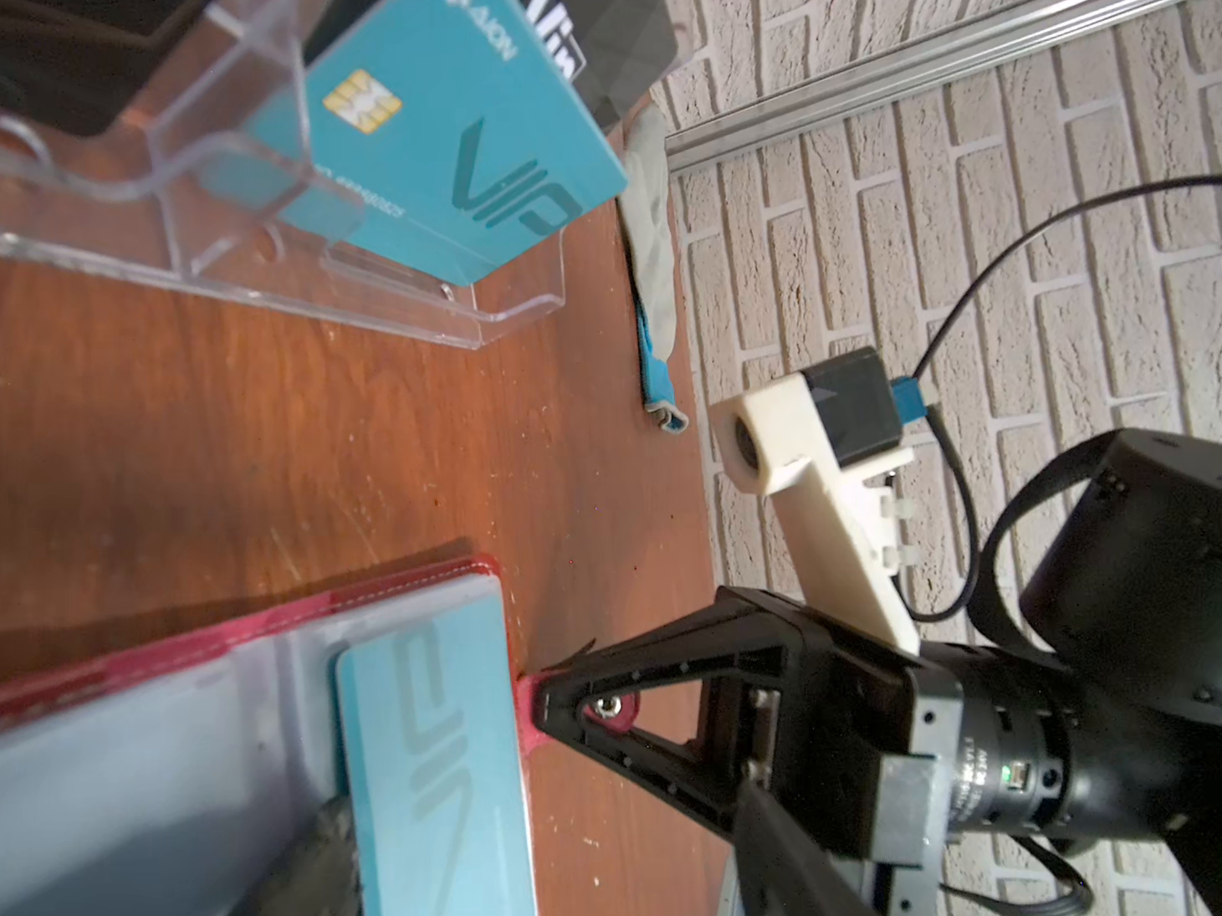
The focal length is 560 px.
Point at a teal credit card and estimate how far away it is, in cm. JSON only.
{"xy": [454, 125], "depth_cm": 10.1}
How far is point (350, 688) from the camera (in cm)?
9.8
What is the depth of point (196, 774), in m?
0.079
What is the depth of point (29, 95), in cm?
6.7
